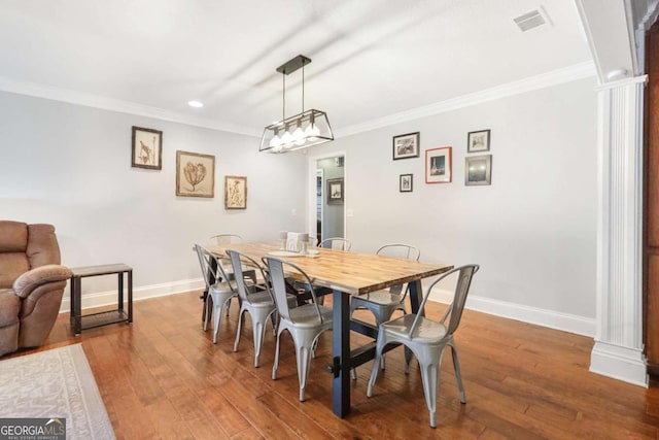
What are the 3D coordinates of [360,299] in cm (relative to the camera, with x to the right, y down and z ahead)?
(25, 64, 250)

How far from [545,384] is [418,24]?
2.59 meters

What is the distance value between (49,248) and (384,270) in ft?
10.9

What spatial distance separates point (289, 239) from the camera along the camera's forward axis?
3.01 meters

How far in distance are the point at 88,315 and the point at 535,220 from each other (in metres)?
4.73

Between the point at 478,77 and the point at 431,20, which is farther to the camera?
the point at 478,77

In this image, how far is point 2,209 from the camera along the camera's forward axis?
10.4ft

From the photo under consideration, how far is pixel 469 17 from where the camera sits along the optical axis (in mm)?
2096

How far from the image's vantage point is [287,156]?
550 centimetres

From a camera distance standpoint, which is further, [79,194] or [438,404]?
[79,194]

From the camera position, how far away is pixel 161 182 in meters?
4.16

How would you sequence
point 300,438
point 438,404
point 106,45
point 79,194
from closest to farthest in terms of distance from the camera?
point 300,438 → point 438,404 → point 106,45 → point 79,194

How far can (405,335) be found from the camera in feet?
5.80

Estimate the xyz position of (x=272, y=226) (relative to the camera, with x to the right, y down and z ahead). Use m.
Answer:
(-0.98, 0.11, 5.32)

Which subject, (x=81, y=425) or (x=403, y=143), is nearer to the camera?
(x=81, y=425)

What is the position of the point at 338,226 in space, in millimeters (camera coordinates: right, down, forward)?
(183, 129, 6484)

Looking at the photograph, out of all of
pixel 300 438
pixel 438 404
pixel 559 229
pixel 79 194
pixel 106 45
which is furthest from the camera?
pixel 79 194

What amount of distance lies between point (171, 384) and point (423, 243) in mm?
3109

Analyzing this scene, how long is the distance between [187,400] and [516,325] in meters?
3.01

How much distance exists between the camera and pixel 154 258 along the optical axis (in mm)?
4125

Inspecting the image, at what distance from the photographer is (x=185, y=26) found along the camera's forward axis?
7.19ft

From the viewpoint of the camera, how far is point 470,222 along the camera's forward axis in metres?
3.60

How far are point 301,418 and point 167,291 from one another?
3.22 m
